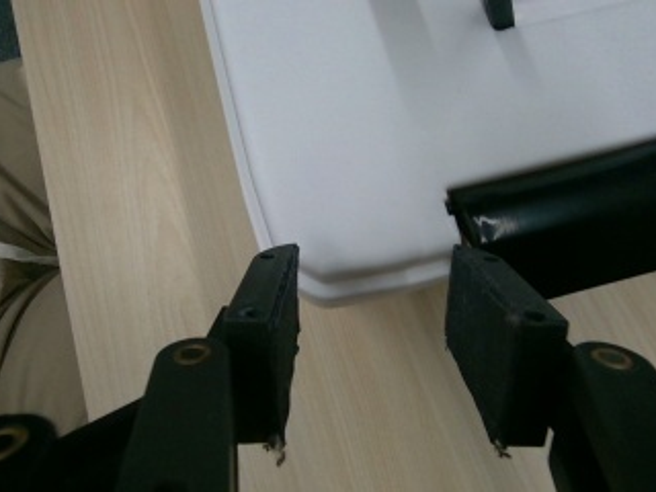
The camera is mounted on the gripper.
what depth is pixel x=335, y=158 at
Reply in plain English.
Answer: The depth of pixel x=335, y=158 is 5.1 inches.
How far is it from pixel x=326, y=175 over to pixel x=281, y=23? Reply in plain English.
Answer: The distance from pixel x=326, y=175 to pixel x=281, y=23 is 2.1 inches.
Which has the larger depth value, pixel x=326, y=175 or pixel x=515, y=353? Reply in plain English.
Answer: Between pixel x=326, y=175 and pixel x=515, y=353, the object deeper in the scene is pixel x=326, y=175.
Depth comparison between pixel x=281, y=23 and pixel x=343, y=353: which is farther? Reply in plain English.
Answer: Of the two, pixel x=281, y=23 and pixel x=343, y=353, the farther is pixel x=343, y=353.
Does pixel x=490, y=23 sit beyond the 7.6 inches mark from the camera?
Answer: no
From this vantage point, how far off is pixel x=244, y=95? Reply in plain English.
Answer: Measured from the camera, pixel x=244, y=95 is 5.4 inches away.
